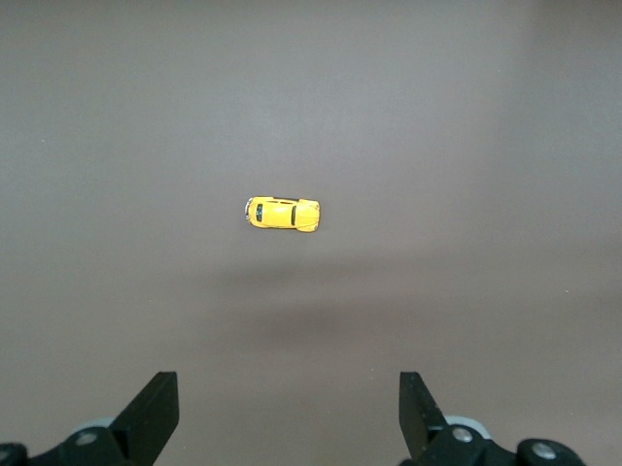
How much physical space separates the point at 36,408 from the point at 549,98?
0.955m

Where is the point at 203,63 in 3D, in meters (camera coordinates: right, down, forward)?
(-0.161, -0.253, 0.545)

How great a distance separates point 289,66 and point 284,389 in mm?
510

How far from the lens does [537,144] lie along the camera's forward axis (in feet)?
1.881

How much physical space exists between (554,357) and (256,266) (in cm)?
52.1

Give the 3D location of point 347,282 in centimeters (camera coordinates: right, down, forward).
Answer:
(5.3, 7.3, 60.0)

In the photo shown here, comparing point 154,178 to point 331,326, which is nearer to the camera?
point 154,178

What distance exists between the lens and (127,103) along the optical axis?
550mm

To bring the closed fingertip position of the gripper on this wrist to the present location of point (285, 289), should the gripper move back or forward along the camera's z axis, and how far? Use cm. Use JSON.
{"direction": "forward", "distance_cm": 43.5}

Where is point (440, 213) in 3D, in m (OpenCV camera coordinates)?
(0.197, -0.038, 0.586)

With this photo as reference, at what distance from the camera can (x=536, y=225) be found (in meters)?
0.593

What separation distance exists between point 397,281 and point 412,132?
231 mm

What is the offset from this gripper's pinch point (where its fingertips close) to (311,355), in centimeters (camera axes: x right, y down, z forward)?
(0.6, 13.2, 45.3)

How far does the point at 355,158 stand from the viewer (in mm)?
571

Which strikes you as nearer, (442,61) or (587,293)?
(442,61)

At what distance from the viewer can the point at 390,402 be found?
63.3cm

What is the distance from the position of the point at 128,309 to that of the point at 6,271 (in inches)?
7.72

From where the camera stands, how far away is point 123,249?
583 millimetres

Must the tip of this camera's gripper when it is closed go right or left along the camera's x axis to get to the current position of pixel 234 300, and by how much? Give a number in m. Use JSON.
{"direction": "left", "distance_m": 0.116}

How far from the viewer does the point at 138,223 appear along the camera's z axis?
1.895 feet

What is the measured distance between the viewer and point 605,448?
65.6 centimetres

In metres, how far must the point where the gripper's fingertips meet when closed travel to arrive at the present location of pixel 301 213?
0.401

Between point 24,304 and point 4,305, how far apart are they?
0.031 meters

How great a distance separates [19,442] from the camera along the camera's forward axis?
24.69 inches

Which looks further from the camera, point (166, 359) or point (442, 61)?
point (166, 359)
